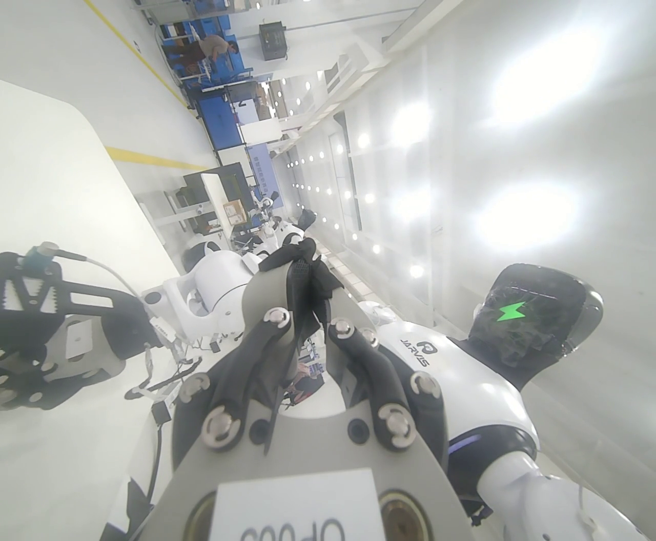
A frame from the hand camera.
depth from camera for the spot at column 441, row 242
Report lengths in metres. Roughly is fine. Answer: That's 7.52 m.
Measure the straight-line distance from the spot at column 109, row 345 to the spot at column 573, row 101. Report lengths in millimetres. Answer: roughly 6733 mm
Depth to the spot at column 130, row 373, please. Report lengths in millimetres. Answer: Approximately 444 mm.
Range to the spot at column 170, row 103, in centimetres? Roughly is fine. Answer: It's 418 cm away.
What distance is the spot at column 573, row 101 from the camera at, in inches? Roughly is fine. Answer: Somewhere near 157 in.
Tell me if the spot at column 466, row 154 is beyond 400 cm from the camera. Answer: Yes
